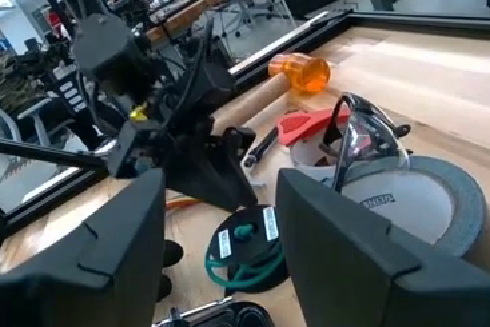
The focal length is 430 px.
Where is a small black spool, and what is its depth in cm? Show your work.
Position in the image: (250, 227)
Opposite edges: (234, 213), (251, 291)
Size in pixels = sqrt((251 - 234)^2 + (291 - 213)^2) = 80 px
Physical size: about 6.8 cm
Depth = focal length * physical size / size in pixels = 430 * 6.8 / 80 = 36.5 cm
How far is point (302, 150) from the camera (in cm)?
40.0
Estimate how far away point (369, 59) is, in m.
0.600
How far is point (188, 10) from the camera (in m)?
2.211
